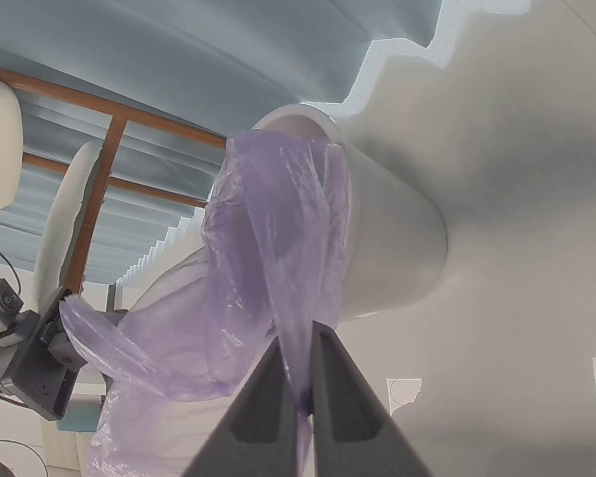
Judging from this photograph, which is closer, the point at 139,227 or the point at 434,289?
the point at 434,289

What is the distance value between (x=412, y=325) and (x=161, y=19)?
25.79 inches

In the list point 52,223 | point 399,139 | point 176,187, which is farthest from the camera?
point 176,187

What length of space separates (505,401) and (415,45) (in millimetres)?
546

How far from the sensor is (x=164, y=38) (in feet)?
1.321

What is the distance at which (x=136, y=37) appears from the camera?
0.375 metres

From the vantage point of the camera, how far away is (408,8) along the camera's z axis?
1.003ft

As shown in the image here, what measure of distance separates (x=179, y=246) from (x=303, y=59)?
37.49 inches

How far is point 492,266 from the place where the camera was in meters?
0.291

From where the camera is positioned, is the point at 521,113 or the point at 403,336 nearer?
the point at 521,113

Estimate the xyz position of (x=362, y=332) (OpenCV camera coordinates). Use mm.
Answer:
(99, 148, 426)

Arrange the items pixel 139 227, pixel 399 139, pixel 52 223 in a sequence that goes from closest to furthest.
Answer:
pixel 52 223 → pixel 399 139 → pixel 139 227

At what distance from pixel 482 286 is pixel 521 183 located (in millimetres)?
130

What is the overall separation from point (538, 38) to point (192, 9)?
0.511 m

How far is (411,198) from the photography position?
0.944ft

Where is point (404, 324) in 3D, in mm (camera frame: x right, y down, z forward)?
(147, 123, 374)

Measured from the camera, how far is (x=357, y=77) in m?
0.484

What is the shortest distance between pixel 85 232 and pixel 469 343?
63.6cm

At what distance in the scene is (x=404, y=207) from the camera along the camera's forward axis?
0.260 m

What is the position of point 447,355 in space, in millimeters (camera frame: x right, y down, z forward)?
(184, 152, 318)

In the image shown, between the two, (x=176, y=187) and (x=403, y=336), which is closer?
(x=403, y=336)

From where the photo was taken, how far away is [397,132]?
420mm

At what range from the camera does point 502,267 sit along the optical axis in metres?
0.280
